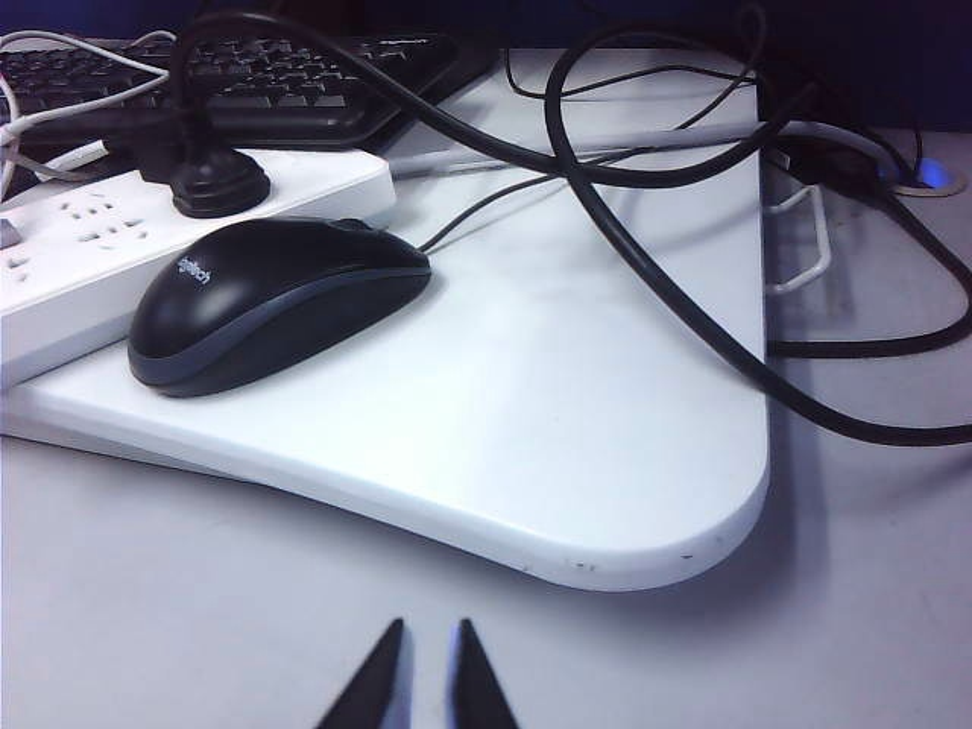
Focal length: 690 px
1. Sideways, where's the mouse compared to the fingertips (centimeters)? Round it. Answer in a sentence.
Measured sideways from the fingers, the position of the mouse is 7 cm left.
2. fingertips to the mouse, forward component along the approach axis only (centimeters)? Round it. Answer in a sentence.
Only counting the approach direction, the mouse is forward of the fingertip plane by 14 cm.
